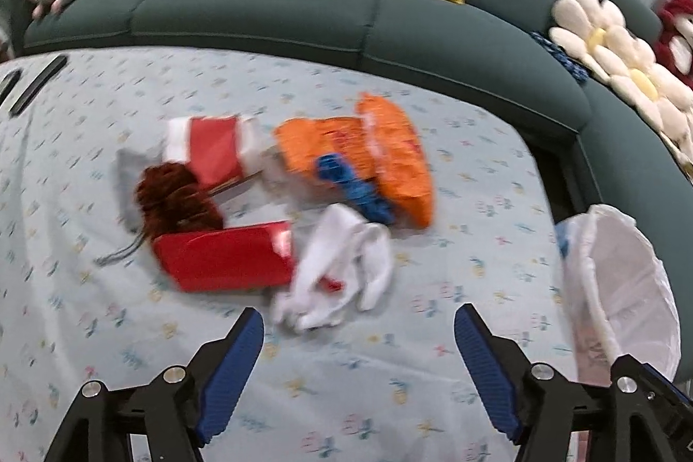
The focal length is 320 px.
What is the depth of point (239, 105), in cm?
33.4
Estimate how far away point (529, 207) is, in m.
0.34
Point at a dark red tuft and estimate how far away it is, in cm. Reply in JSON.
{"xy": [170, 198], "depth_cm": 20.6}
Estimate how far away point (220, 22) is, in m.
0.65
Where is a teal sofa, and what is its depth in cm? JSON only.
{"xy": [304, 12], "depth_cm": 66.6}
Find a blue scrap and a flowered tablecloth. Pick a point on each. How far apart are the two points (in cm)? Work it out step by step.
Blue scrap: pixel (356, 188), depth ≈ 26.1 cm
Flowered tablecloth: pixel (356, 405), depth ≈ 19.7 cm
Difference in the image plane ≈ 15.6 cm
Depth difference = 26.1 − 19.7 = 6.4 cm
Total distance = √(difference in the image plane² + depth difference²) = √(15.6² + 6.4²) = 16.9 cm
